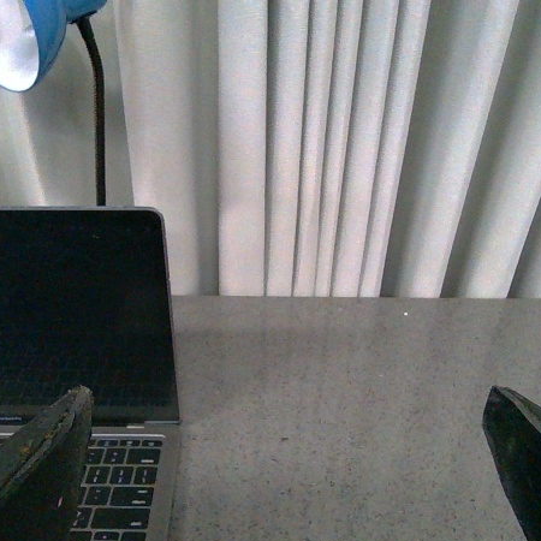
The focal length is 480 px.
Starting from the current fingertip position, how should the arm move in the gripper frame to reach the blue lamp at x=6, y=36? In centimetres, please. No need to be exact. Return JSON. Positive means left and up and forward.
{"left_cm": 18, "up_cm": 6, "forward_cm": 32}
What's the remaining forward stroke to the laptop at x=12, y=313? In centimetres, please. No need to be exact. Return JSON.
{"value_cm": 23}
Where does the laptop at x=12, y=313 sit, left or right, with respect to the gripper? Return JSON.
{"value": "left"}
